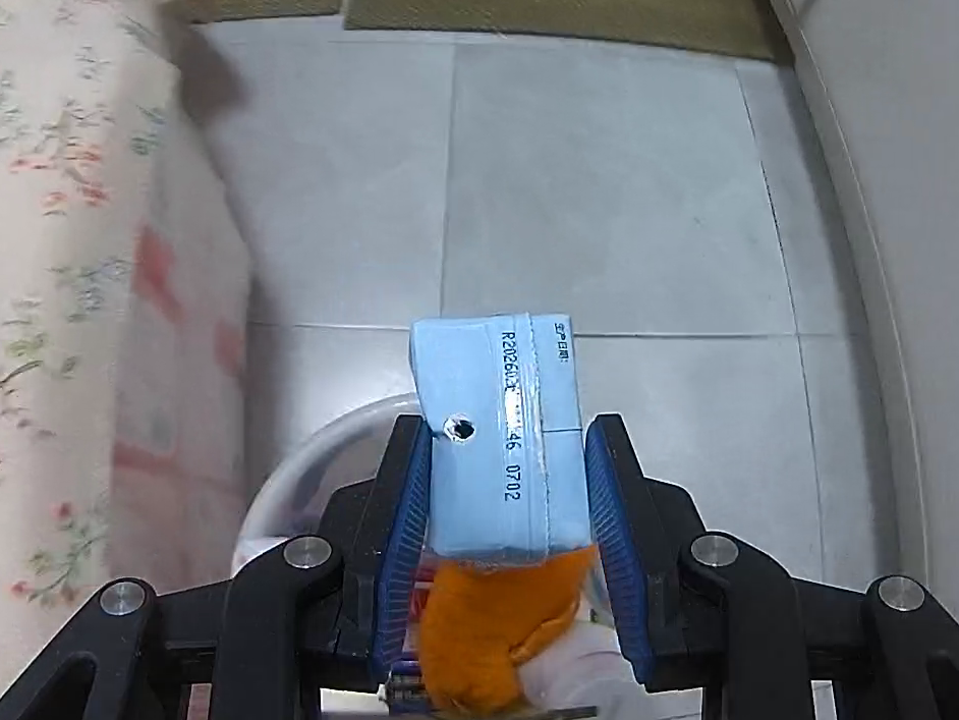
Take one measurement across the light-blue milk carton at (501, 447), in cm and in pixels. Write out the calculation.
Physical size ≈ 4.9 cm
Edge pixels: (489, 318), (512, 564)
Apparent size = √((512 − 489)² + (564 − 318)²) = 247 px
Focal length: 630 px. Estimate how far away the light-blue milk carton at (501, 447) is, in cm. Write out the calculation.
Depth = focal length × physical size ÷ apparent size = 630 × 4.9 ÷ 247 = 12.5 cm
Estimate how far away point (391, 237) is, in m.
0.489
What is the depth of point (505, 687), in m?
0.198
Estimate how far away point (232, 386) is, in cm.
37.5
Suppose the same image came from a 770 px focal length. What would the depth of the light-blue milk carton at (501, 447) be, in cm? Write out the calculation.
Depth = focal length × physical size ÷ apparent size = 770 × 4.9 ÷ 247 = 15.3 cm
